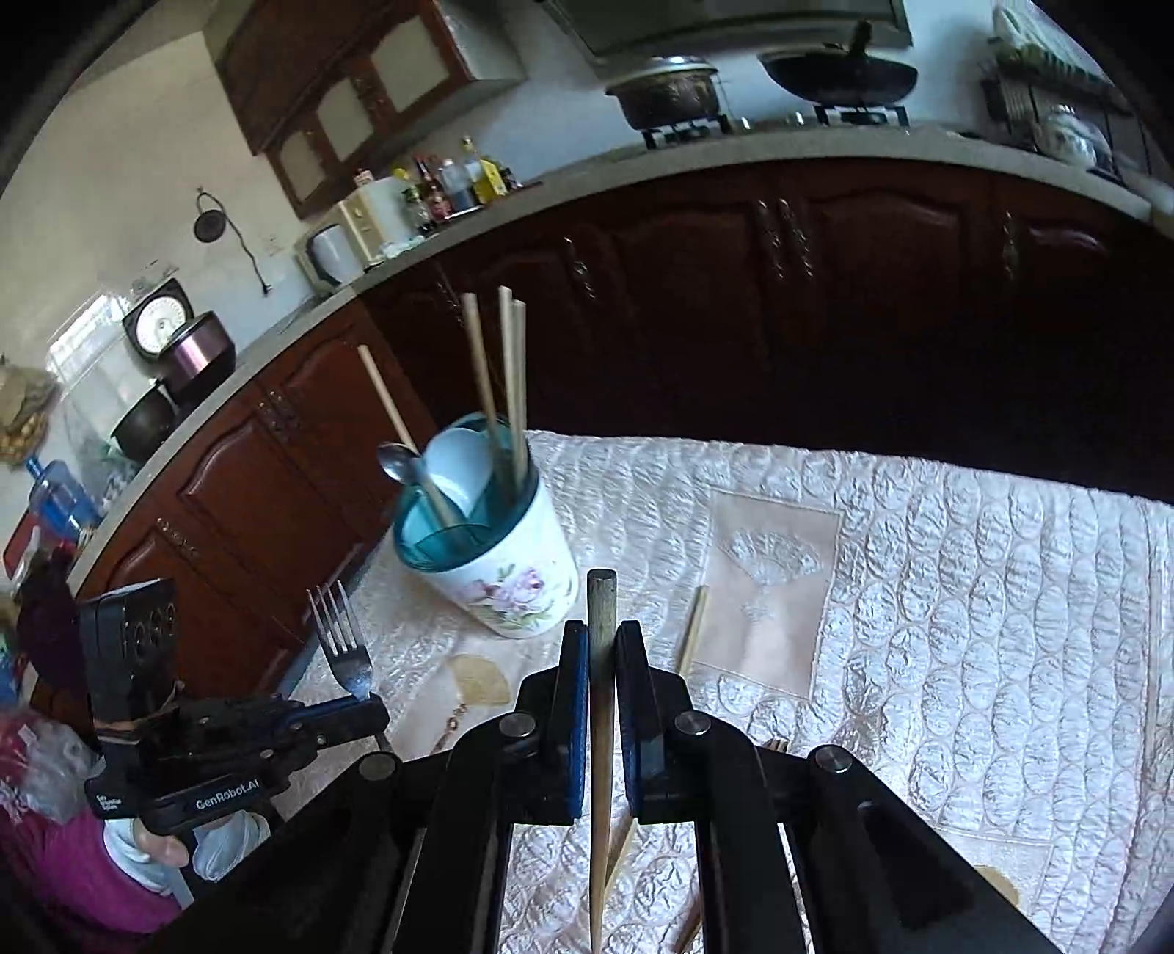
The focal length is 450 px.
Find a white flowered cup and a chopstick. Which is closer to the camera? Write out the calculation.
White flowered cup: at (519, 588), depth ≈ 30.6 cm
Chopstick: at (601, 624), depth ≈ 11.3 cm
Depths: 11.3 < 30.6
Answer: chopstick
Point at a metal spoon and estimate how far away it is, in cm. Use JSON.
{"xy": [401, 461], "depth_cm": 32.0}
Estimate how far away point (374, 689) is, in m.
0.358
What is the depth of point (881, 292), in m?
0.592
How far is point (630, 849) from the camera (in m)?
0.213
